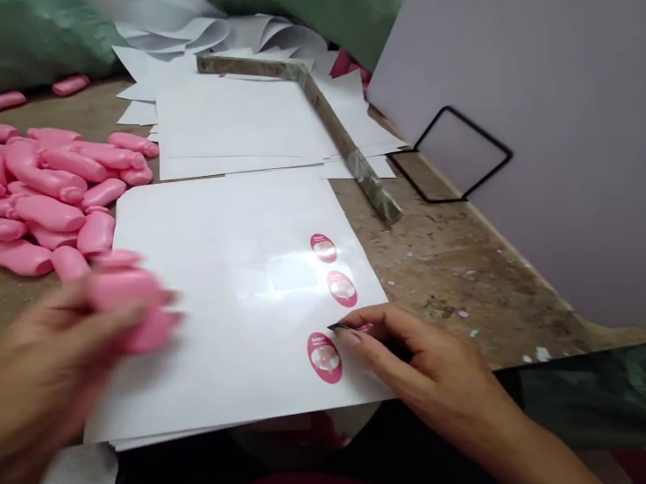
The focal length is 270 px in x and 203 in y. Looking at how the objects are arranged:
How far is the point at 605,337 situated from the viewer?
324 mm

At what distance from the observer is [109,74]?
0.51m

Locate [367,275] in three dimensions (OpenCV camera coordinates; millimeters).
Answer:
(42, 47, 300)

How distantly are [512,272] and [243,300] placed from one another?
11.66 inches

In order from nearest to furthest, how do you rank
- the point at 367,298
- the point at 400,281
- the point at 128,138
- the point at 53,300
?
the point at 53,300, the point at 367,298, the point at 400,281, the point at 128,138

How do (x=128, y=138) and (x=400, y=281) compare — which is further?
(x=128, y=138)

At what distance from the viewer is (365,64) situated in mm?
574

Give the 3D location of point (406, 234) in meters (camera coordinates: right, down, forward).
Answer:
(0.094, -0.010, 0.365)

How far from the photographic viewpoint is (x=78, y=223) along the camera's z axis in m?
0.24

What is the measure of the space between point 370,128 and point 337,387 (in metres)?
0.52

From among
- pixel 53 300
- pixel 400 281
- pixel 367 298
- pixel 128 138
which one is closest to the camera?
pixel 53 300

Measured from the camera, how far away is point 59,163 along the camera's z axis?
0.898ft

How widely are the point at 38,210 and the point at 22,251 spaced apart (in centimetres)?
6.0

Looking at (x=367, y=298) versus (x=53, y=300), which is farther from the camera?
(x=367, y=298)

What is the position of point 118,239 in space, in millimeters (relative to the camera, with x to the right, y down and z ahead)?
(-221, -5, 256)

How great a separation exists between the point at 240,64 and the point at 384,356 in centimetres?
71.6

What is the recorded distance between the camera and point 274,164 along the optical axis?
1.347 feet

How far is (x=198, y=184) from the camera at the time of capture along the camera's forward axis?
348 millimetres

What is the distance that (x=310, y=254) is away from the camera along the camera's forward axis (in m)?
0.29

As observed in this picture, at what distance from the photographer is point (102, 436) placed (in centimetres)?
14.9

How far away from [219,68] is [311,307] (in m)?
0.65

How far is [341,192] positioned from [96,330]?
13.74 inches
